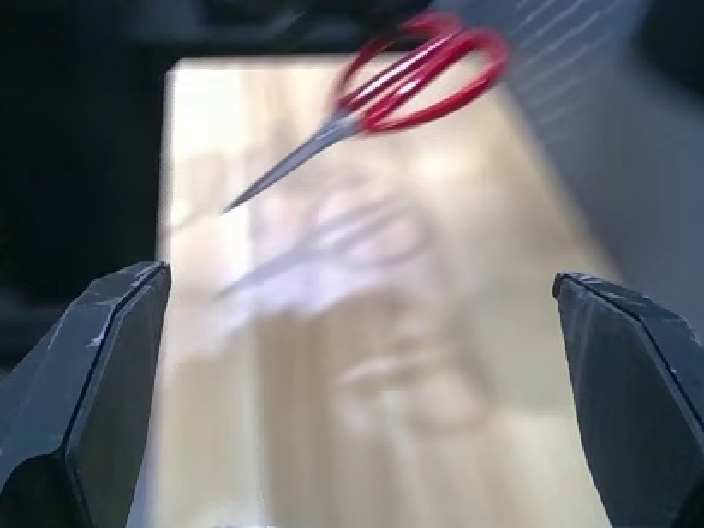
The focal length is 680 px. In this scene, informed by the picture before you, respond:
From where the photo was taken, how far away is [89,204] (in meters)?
1.00

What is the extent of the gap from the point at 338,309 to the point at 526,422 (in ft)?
0.41

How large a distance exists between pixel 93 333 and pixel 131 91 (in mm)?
860

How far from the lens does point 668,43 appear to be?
225 millimetres

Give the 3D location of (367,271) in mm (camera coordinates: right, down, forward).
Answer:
(9, 4, 441)

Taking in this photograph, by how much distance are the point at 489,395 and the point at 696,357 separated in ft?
0.96

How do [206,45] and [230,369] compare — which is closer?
[230,369]

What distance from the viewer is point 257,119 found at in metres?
0.56

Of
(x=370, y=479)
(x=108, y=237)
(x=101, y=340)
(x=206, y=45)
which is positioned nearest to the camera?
(x=101, y=340)

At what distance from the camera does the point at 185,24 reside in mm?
880

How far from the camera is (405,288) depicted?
43.5 centimetres

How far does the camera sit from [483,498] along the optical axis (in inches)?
13.20

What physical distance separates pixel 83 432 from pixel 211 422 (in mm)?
276

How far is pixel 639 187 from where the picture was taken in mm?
425

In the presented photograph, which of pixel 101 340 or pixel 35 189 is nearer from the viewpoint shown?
pixel 101 340

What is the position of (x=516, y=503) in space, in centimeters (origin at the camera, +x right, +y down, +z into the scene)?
(7.9, 11.6, 33.5)

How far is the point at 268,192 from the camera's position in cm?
48.8

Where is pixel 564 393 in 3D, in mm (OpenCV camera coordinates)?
(119, 72, 389)

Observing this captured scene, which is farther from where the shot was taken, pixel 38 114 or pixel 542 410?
pixel 38 114

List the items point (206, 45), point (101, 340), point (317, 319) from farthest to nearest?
point (206, 45)
point (317, 319)
point (101, 340)

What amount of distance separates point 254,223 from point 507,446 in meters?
0.22

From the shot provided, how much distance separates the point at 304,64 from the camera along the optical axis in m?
0.63

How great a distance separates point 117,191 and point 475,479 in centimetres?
77.4
